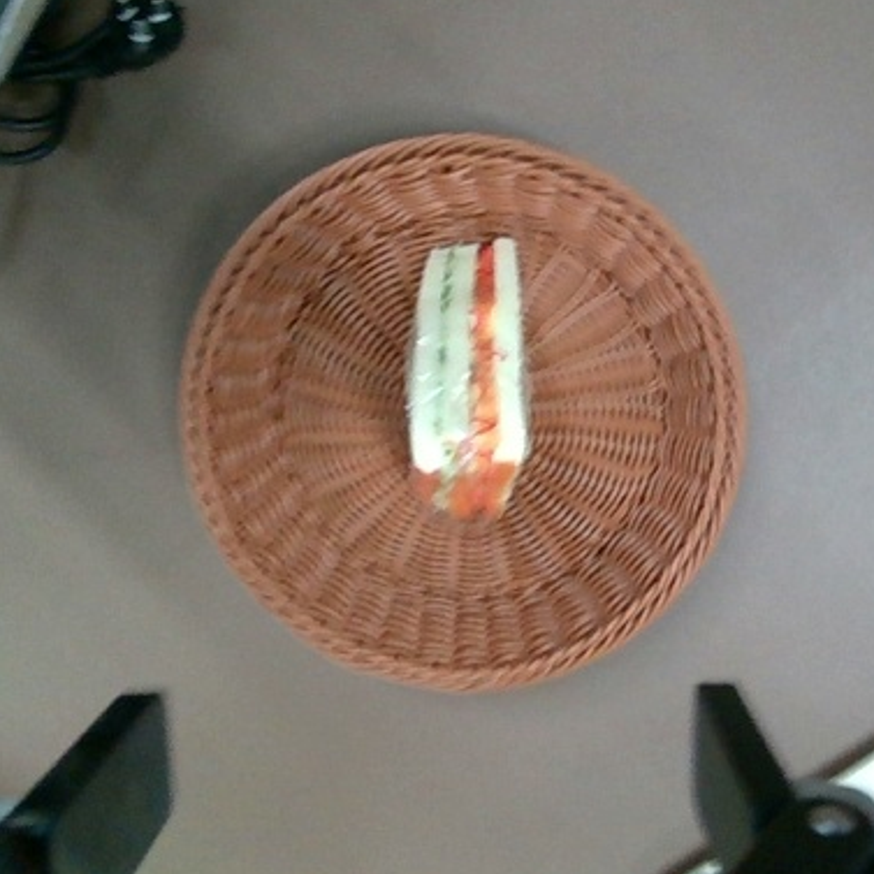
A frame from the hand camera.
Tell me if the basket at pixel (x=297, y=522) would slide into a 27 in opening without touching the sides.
yes
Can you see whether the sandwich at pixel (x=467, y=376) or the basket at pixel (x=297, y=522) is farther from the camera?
the basket
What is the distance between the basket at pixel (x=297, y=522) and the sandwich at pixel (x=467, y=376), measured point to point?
168 mm
